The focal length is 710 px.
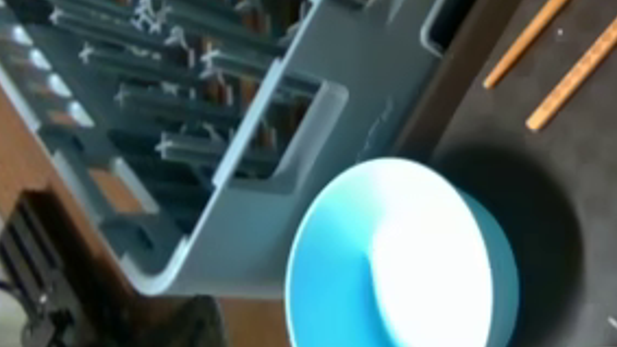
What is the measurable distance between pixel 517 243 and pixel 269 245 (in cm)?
12.4

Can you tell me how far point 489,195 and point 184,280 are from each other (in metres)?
0.150

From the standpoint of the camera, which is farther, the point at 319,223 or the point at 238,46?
the point at 238,46

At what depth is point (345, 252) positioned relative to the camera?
1.247ft

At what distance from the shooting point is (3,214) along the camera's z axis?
0.706m

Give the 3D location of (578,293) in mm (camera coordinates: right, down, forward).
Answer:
(121, 54, 307)

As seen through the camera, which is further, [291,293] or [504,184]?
[291,293]

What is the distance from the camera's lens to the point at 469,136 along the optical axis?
13.97 inches

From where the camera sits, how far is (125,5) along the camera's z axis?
1.867 feet

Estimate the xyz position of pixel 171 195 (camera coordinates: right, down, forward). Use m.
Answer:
(-0.078, 0.012, 0.443)

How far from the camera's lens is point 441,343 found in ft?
1.151

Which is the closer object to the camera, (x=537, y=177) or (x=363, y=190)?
(x=537, y=177)

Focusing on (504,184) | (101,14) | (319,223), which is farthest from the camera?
(101,14)

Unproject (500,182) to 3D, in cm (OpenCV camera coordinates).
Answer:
(9.4, 0.5, 34.0)

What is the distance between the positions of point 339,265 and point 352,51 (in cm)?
11.5

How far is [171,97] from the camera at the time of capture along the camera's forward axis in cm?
49.0

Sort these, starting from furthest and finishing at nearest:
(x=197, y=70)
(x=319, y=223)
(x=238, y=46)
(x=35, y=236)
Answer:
(x=35, y=236) → (x=197, y=70) → (x=238, y=46) → (x=319, y=223)

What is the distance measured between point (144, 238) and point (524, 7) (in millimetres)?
231

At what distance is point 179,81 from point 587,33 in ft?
0.939

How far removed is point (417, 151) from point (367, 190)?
0.120ft

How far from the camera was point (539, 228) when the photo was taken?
12.74 inches

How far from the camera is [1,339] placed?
0.610 metres

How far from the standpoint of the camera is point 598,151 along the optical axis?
306 mm
